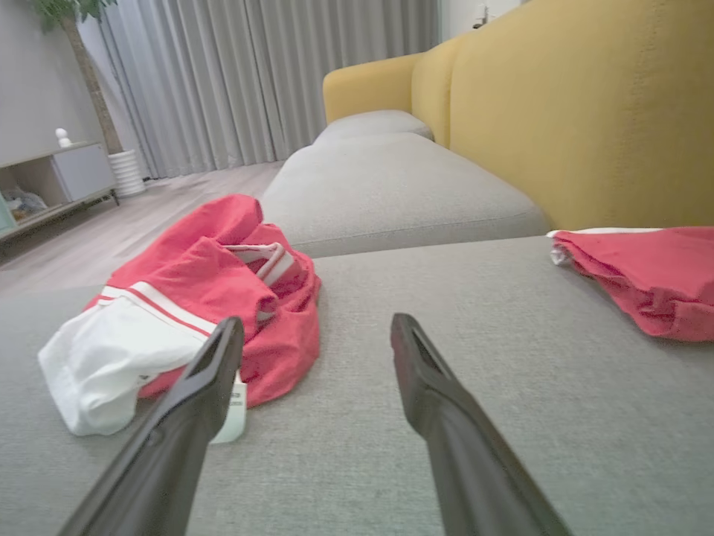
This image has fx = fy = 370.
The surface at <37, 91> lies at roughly 2.43 metres from the camera.
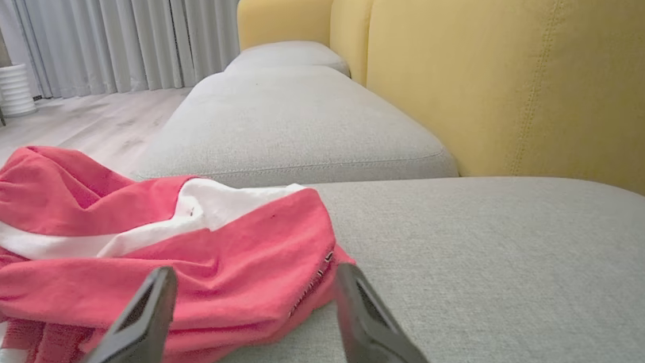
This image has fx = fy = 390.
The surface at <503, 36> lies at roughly 0.64 metres from the camera.
